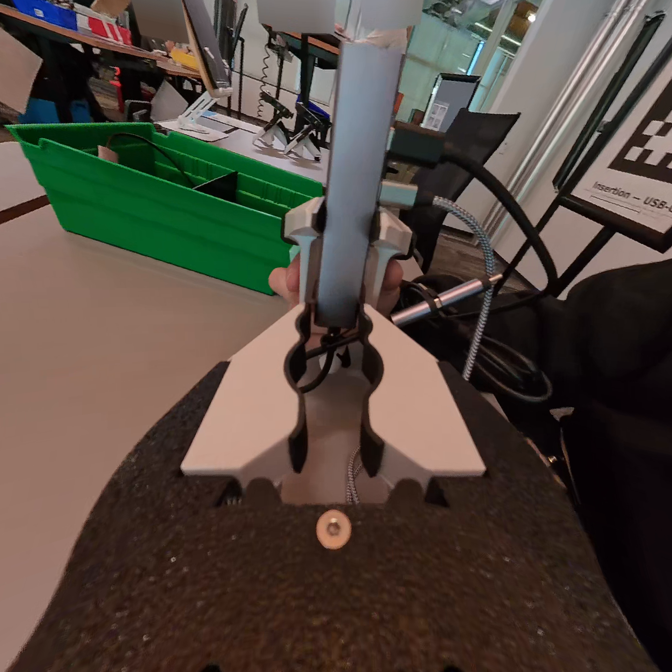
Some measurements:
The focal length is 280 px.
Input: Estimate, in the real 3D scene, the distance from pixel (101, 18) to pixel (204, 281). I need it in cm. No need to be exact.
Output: 372 centimetres
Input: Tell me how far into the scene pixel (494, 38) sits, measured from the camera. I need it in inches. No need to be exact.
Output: 146 inches
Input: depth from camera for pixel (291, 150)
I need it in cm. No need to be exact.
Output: 119 centimetres
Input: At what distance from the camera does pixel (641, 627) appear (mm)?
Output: 226 millimetres
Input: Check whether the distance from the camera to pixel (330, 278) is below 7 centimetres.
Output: no
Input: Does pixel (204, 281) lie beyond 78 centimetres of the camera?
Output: no
